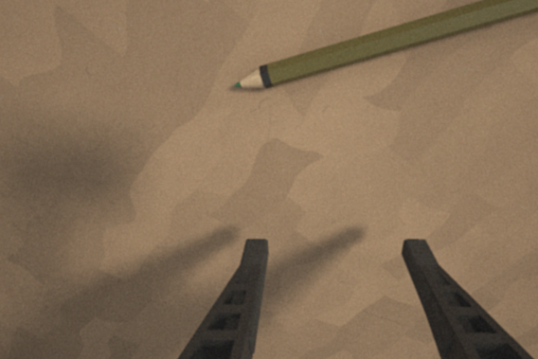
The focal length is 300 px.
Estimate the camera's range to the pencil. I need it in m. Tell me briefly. 0.081m.
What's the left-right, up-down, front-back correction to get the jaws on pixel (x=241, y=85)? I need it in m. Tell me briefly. 0.030m left, 0.050m up and 0.014m forward, gripper frame.
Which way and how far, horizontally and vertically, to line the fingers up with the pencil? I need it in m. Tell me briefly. Needs 0.023m right and 0.066m up to point at the pencil.
